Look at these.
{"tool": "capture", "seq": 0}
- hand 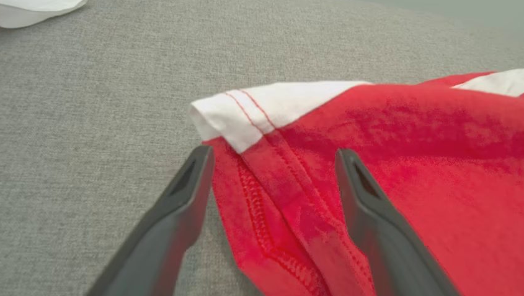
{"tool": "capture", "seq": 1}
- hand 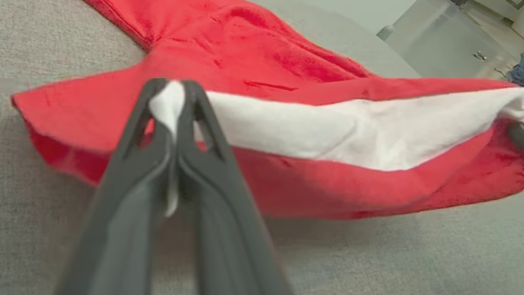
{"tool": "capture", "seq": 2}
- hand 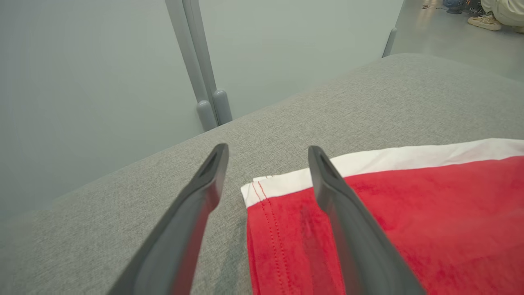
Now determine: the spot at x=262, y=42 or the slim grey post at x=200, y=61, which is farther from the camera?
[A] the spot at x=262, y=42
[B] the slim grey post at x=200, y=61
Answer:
A
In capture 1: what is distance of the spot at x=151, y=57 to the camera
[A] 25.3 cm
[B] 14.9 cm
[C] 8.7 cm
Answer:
A
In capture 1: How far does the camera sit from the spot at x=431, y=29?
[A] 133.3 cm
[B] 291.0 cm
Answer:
B
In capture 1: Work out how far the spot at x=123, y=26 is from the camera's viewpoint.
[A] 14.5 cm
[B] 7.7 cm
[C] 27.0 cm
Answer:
C
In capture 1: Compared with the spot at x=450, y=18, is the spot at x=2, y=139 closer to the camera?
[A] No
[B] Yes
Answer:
B
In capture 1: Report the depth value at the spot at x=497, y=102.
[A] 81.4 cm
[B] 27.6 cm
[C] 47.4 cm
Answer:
B
